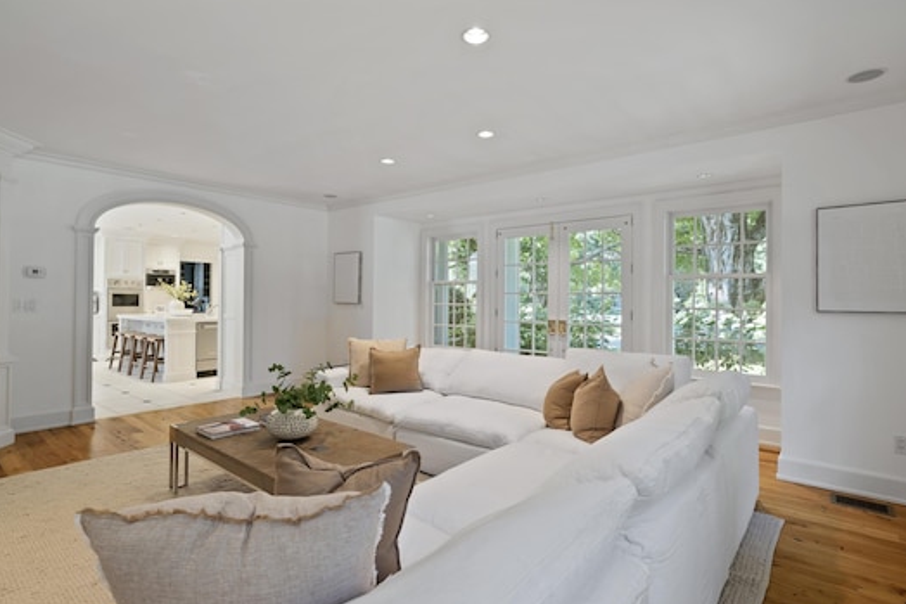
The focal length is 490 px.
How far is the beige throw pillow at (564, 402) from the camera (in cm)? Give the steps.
Edge pixels: (572, 370), (552, 429)
Real span: about 38.2 cm
Span in the image = sqrt((572 - 552)^2 + (429 - 370)^2) = 62 px
Distance from the camera = focal length * real span / span in the image = 490 * 38.2 / 62 = 301.9 cm
